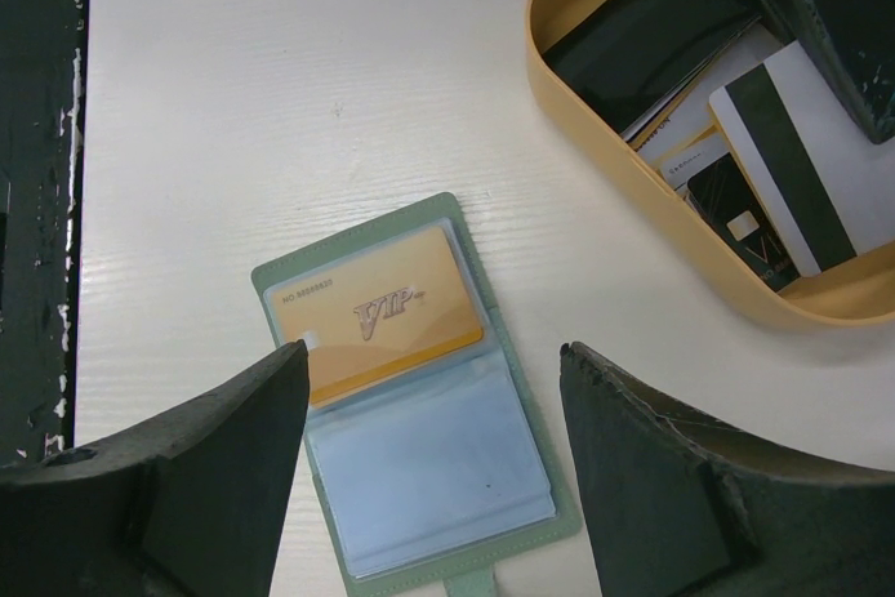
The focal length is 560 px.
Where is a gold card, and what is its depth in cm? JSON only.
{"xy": [382, 312], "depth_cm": 24.9}
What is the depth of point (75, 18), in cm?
31.3
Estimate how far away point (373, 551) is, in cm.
23.6
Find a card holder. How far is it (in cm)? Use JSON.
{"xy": [427, 445], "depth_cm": 23.9}
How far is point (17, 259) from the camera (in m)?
0.29
